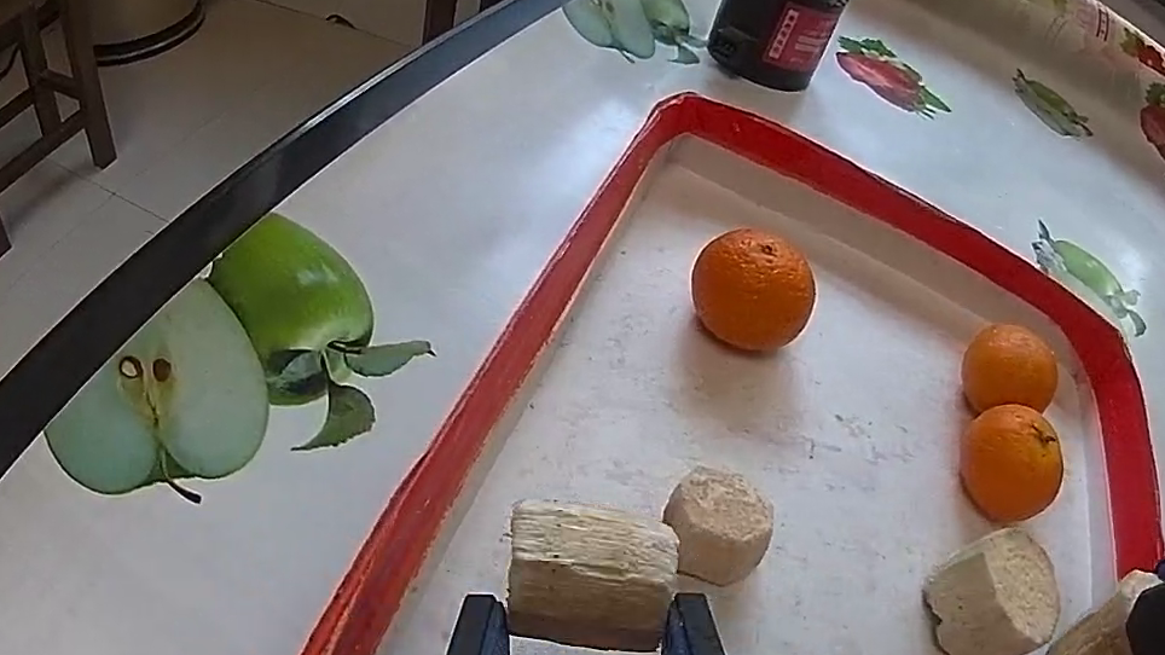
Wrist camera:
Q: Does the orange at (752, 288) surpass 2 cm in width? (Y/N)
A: Y
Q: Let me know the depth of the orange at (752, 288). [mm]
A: Maybe 198 mm.
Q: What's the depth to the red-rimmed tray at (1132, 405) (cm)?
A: Looks like 22.3 cm.
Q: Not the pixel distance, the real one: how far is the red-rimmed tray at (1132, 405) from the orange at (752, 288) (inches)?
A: Just about 6.5 in.
